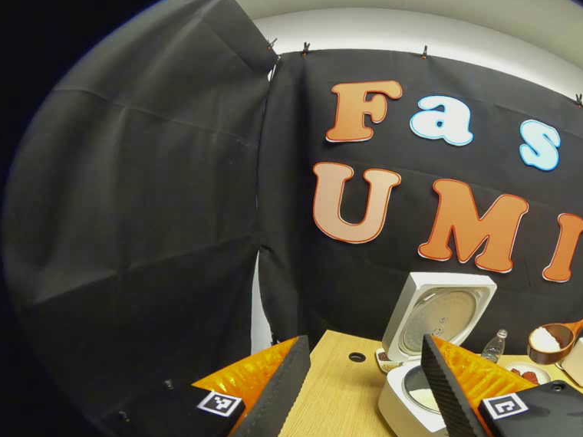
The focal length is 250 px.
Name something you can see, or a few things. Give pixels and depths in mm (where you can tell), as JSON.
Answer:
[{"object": "white rice cooker", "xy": [410, 422], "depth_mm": 243}, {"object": "wooden spoon", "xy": [550, 341]}]

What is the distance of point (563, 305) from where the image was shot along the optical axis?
42.6cm

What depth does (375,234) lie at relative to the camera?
2.614 ft

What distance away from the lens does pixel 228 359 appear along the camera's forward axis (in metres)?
0.856

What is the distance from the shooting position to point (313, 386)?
486mm

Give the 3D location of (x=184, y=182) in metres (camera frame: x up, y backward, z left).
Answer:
(0.111, -0.617, 0.296)

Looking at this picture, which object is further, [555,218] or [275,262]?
[275,262]

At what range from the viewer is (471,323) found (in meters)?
0.384

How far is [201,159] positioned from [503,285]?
1.080m

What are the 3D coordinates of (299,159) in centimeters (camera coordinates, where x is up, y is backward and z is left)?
(26.1, -94.6, -2.2)

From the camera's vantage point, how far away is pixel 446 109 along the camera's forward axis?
66.2 cm

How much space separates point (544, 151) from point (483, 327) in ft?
2.620

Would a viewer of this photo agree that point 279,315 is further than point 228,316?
Yes

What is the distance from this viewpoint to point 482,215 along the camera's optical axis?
0.611 m

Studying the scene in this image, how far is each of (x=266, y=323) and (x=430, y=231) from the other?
0.841 m

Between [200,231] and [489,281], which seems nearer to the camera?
[489,281]

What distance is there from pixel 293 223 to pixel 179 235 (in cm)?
48.1

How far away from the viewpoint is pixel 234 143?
0.813 metres
